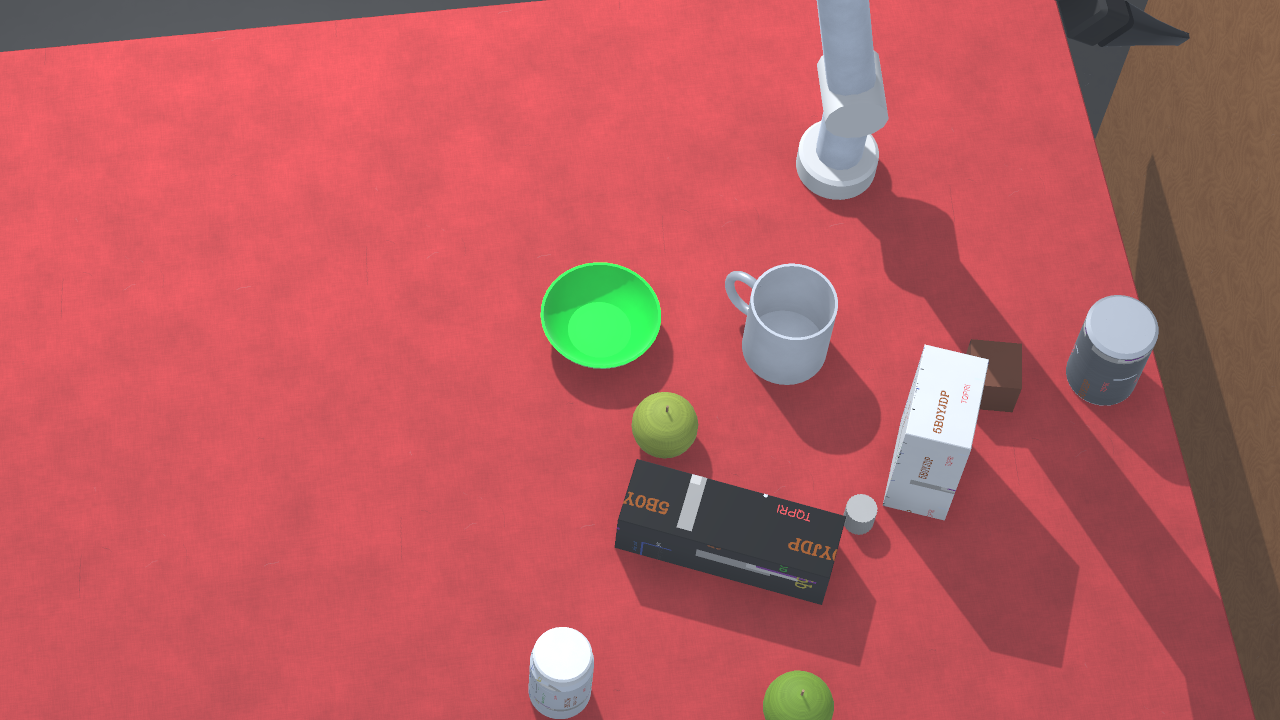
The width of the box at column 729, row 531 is 0.1m.
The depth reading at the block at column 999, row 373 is 2.7m.
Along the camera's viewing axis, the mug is 2.8m out.
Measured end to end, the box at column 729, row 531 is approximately 0.2m.
